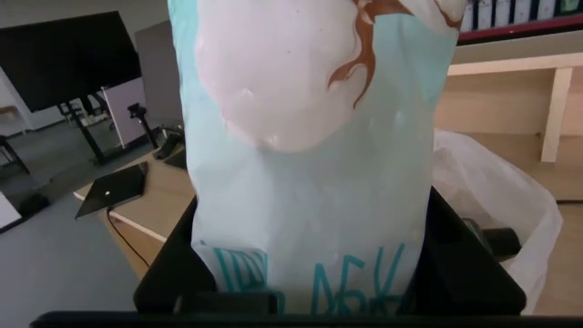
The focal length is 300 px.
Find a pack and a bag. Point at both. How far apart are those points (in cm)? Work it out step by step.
Pack: at (310, 155), depth ~ 6.1 cm
Bag: at (496, 196), depth ~ 34.7 cm
Difference across the image ~ 24.1 cm
Depth difference = 34.7 - 6.1 = 28.6 cm
Distance = sqrt(difference across the image**2 + depth difference**2) = sqrt(24.1**2 + 28.6**2) = 37.4 cm
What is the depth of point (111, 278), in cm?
176.7
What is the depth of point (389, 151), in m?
0.064
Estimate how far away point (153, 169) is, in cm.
84.5
